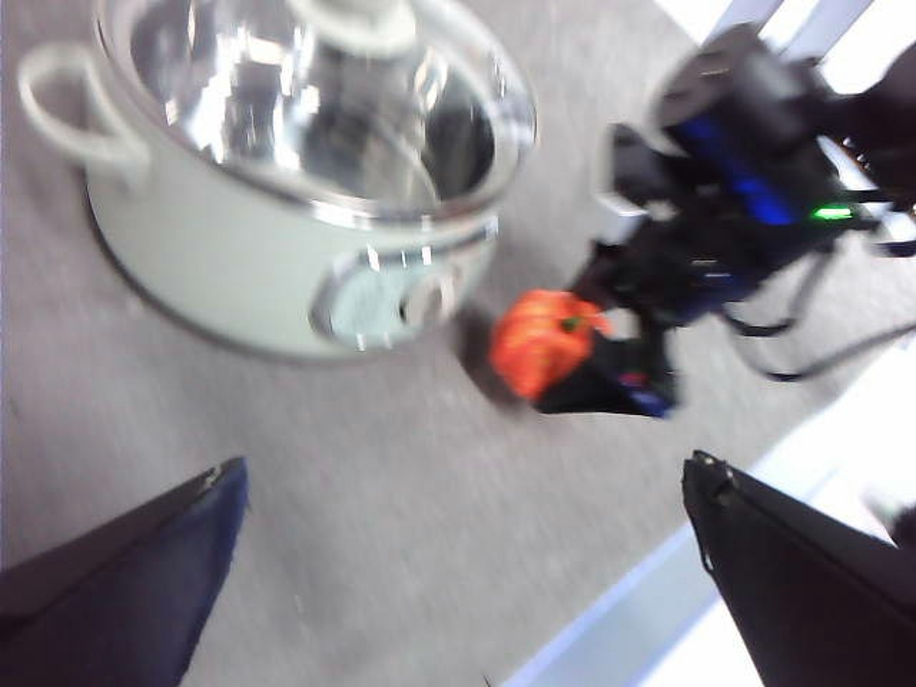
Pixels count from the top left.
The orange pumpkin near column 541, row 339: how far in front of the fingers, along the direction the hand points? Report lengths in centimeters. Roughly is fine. about 26 cm
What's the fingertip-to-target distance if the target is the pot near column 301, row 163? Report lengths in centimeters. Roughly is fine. about 41 cm
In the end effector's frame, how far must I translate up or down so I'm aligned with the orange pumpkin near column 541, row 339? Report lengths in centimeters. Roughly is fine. down: 6 cm
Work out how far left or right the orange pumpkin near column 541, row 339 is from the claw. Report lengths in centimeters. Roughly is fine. right: 4 cm
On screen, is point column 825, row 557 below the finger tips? yes
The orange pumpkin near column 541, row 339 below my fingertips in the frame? no
